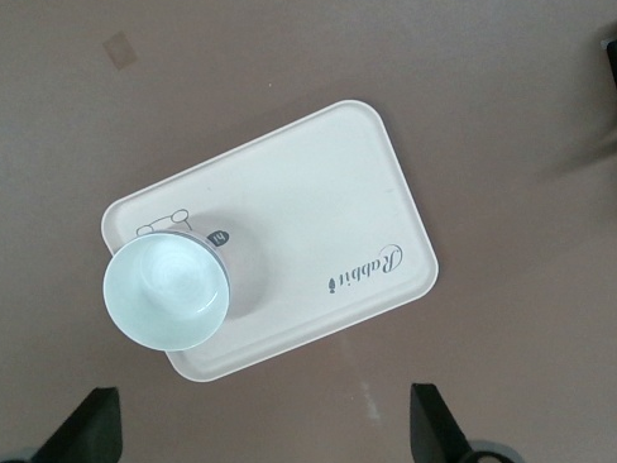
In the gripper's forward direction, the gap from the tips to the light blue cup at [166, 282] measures 0.338 m.
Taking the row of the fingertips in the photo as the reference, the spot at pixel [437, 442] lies below it.
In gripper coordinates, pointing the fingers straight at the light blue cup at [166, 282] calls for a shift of 0.127 m left and 0.043 m down.
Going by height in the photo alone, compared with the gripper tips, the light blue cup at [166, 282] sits higher.
